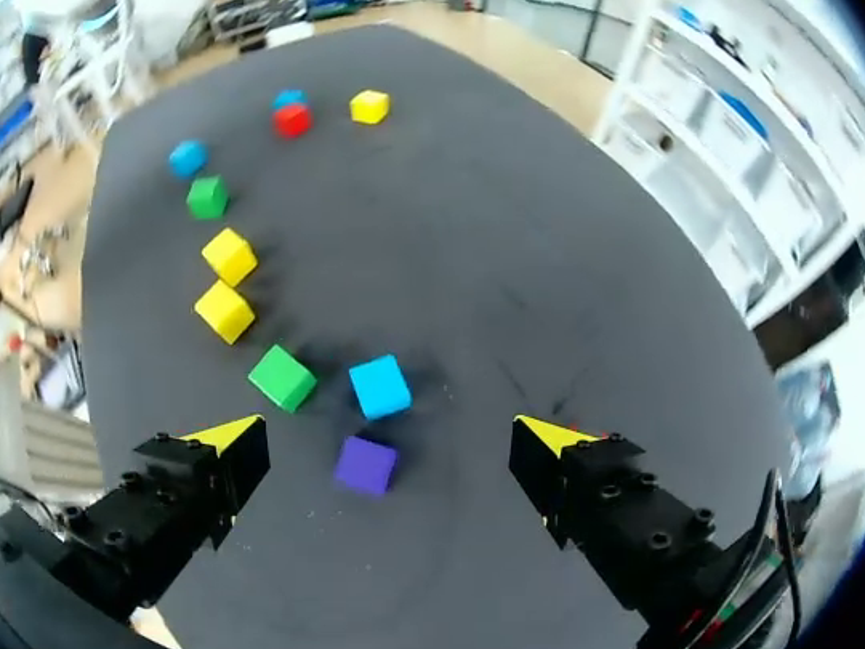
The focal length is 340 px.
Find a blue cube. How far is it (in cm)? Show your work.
Position in the image: (378, 382)
Opposite edges: (372, 361), (389, 413)
Apparent size = √((389 − 372)² + (413 − 361)²) = 55 px
Physical size ≈ 3.4 cm
Depth = focal length × physical size ÷ apparent size = 340 × 3.4 ÷ 55 = 21.0 cm
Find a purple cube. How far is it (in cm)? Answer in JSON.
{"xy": [364, 470], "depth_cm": 17.6}
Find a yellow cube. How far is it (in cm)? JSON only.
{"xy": [221, 306], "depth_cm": 21.9}
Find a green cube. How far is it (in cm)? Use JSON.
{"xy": [279, 377], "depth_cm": 20.0}
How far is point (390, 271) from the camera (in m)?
0.275
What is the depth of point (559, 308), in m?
0.266
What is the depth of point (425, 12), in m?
2.790
